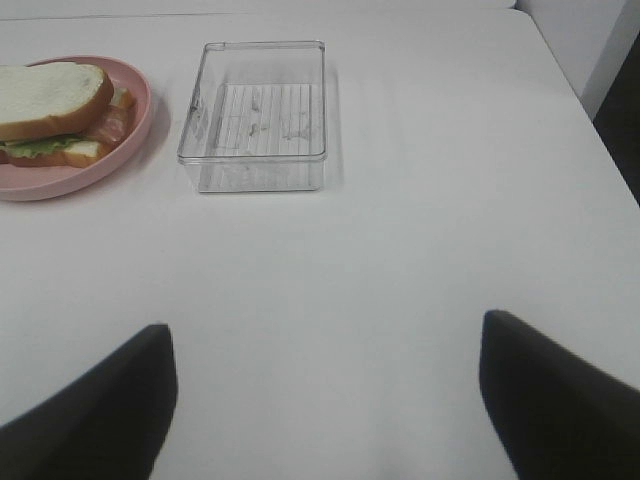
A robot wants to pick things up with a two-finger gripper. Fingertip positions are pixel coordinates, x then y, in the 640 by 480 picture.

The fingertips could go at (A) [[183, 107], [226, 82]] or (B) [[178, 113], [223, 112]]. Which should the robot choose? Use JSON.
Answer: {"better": "B", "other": "slips"}

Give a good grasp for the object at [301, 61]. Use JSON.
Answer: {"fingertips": [[179, 115], [220, 118]]}

